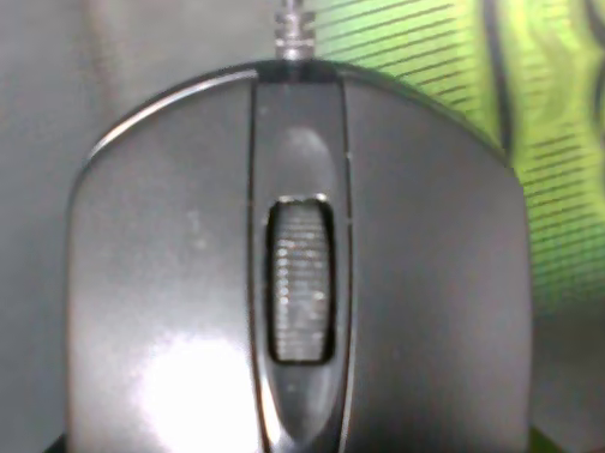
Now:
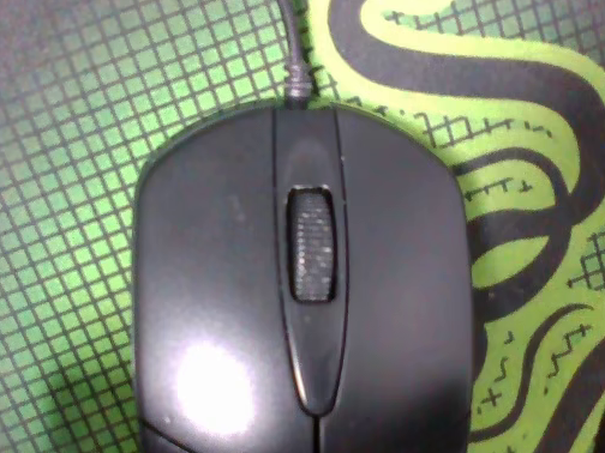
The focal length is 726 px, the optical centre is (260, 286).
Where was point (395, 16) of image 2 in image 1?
out of view
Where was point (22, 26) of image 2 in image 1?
out of view
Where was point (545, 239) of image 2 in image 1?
out of view
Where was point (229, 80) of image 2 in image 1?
out of view
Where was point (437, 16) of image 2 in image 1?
out of view
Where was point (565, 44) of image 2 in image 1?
out of view
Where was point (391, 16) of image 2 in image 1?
out of view
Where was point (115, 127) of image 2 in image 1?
out of view
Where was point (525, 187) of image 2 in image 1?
out of view
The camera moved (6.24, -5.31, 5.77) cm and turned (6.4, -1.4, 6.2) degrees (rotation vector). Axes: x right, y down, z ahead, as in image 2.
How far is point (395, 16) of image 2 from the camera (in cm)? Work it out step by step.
Same point in image 1: out of view, so can't triangulate
Depth ≈ 12.9 cm
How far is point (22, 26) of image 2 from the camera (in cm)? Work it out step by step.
Same point in image 1: out of view, so can't triangulate
Depth ≈ 12.4 cm
